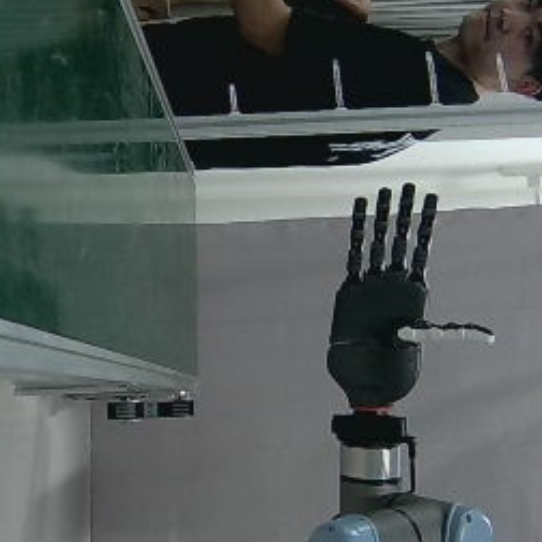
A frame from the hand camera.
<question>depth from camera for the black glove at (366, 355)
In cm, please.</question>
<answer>118.7</answer>
